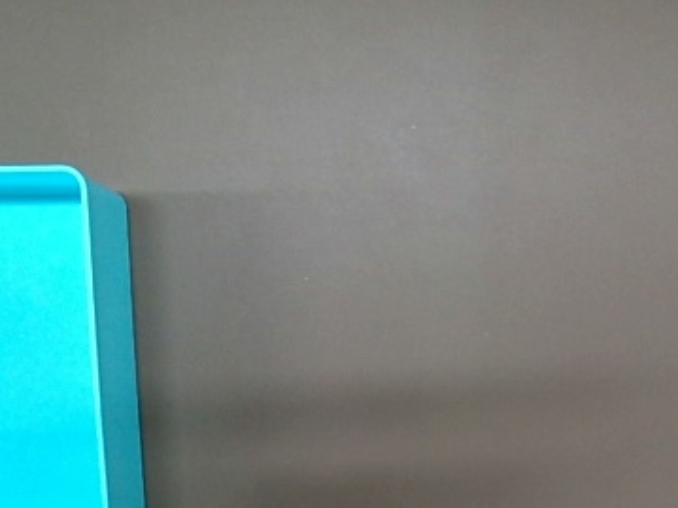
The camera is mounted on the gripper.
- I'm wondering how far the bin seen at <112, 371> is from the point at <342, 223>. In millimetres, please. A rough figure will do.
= 202
